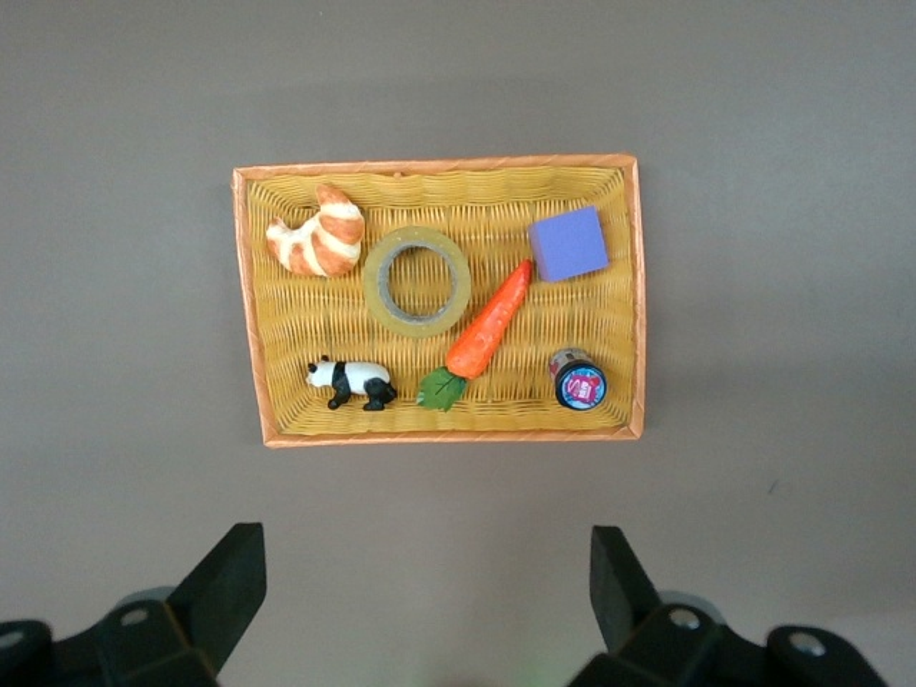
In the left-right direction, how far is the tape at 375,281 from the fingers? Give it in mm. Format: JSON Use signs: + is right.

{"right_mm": -79}

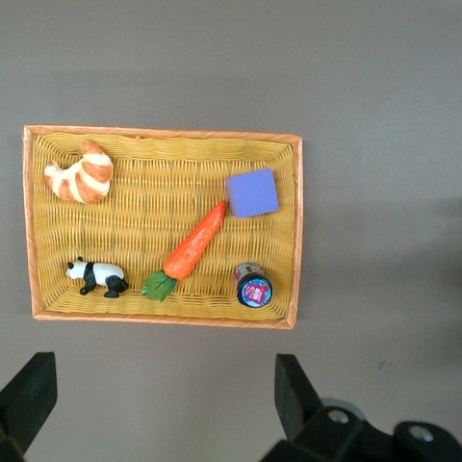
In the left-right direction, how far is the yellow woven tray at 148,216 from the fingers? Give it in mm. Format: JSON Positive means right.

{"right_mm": -54}

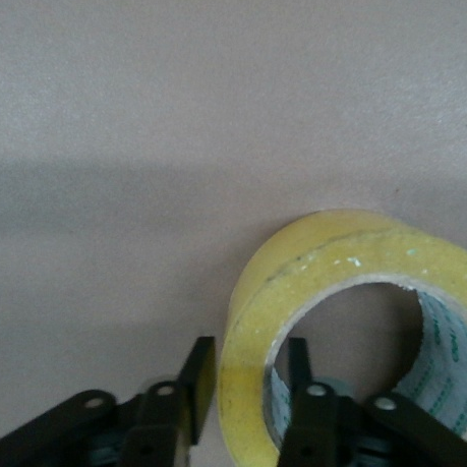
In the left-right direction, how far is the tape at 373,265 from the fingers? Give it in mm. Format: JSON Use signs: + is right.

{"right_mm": 42}

